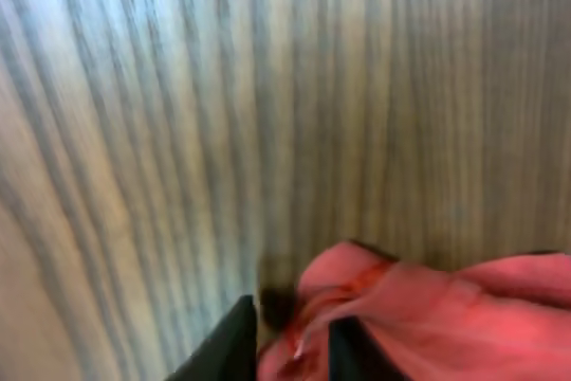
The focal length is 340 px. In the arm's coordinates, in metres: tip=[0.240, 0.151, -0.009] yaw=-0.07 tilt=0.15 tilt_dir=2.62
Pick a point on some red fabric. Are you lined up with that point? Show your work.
Red fabric: at (513, 319)
Where the gripper would land: (293, 304)
Gap right in the picture: about 0.055 m
Gap up in the picture: about 0.007 m (measured parallel to the ground, though from here the point appears below the landing spot)
Picture right, in the arm's axes = (cos(yaw), sin(yaw)) = (cos(-0.07), sin(-0.07)) = (0.998, -0.070)
Picture up, in the arm's axes = (-sin(yaw), cos(yaw)) = (0.070, 0.998)
Move = gap right * picture right + gap up * picture up = 0.055 * (0.998, -0.070) + 0.007 * (0.070, 0.998) = (0.055, 0.003) m
Target = tip + move = (0.240, 0.151) + (0.055, 0.003) = (0.295, 0.154) m
Length of the move = sqrt(0.055^2 + 0.003^2) = 0.055 m
Lined up (within 0.02 m)? 0.055 >= 0.02, so no
